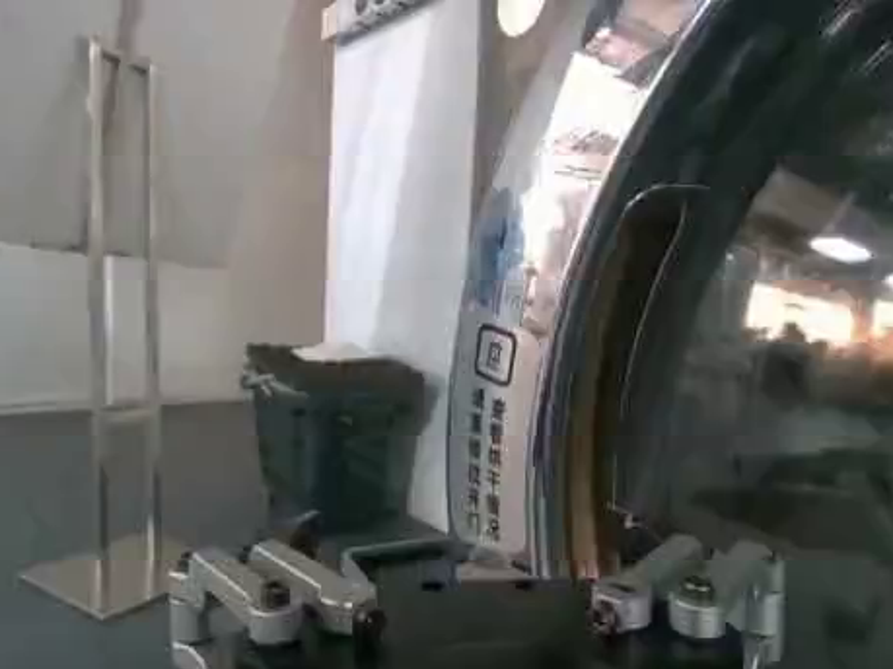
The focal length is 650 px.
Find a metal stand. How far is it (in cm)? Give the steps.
Location: (107, 580)
Edges: (95, 616), (155, 136)
Apparent size = √((155 - 95)² + (616 - 136)²) = 484 px
Physical size ≈ 91.2 cm
Depth = focal length · physical size / apparent size = 650 · 91.2 / 484 = 122.5 cm
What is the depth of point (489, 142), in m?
0.369
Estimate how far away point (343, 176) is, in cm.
196.1
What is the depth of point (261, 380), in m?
1.656
